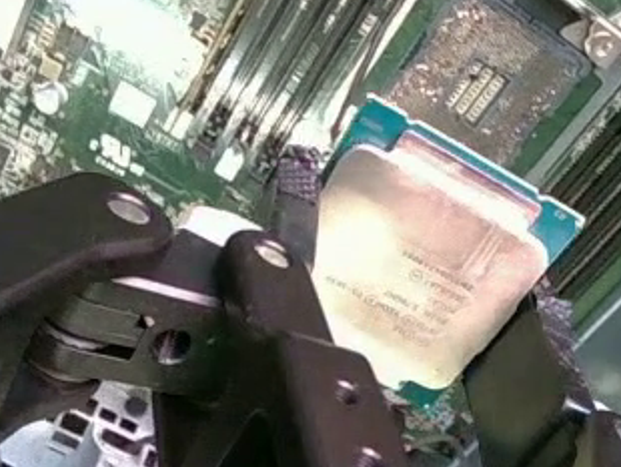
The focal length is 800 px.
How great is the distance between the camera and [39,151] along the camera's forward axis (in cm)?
29.5

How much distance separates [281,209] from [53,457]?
9.17 inches

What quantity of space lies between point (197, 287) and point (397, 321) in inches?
2.13

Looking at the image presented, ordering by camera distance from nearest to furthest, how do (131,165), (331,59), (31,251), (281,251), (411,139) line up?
1. (31,251)
2. (281,251)
3. (411,139)
4. (331,59)
5. (131,165)

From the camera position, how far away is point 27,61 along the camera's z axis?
11.00 inches

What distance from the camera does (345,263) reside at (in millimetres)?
144

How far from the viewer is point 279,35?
0.26 meters

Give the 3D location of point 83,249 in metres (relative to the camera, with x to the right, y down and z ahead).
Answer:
(-0.026, 0.002, 0.094)

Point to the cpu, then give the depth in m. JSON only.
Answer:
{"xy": [441, 239], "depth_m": 0.140}

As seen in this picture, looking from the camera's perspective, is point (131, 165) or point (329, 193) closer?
point (329, 193)

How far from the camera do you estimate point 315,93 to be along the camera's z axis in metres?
0.27

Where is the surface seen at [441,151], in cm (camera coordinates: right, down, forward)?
(2.3, -1.4, 13.9)

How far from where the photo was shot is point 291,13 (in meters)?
0.26

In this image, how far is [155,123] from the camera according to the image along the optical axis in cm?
28.6

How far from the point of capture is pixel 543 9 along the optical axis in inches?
9.97

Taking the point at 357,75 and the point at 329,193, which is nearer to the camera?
the point at 329,193

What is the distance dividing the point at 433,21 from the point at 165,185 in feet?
0.36

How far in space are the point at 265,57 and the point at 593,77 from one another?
107 mm
